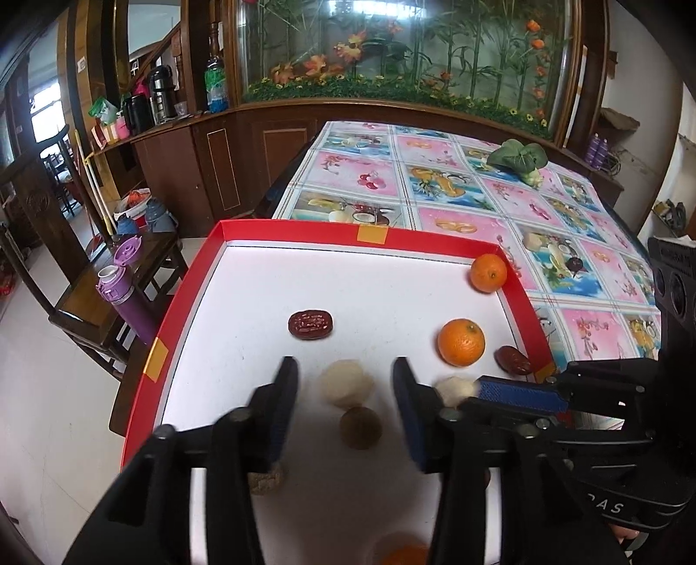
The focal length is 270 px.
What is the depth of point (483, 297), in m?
0.211
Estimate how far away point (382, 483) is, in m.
0.115
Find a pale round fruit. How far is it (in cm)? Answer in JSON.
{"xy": [346, 385], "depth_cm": 14.2}
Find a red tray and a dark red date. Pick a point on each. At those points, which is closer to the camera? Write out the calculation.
Red tray: at (305, 228), depth ≈ 21.9 cm
Dark red date: at (310, 324), depth ≈ 16.3 cm
Comparison: 16.3 < 21.9
Closer to the camera: dark red date
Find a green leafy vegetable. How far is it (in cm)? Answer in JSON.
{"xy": [518, 159], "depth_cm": 40.4}
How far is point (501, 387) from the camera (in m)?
0.123
